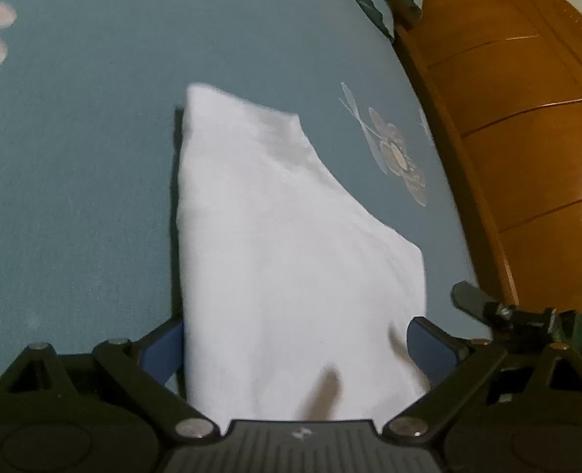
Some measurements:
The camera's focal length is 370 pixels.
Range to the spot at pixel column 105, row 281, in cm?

roughly 12.2 centimetres

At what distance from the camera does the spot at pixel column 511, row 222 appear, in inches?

roughly 27.7 inches

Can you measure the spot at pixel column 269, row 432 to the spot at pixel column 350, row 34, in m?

roughly 0.699 metres

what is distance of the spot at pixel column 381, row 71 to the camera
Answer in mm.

roughly 680 millimetres

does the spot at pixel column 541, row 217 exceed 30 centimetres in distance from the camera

yep

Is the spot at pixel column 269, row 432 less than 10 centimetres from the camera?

yep

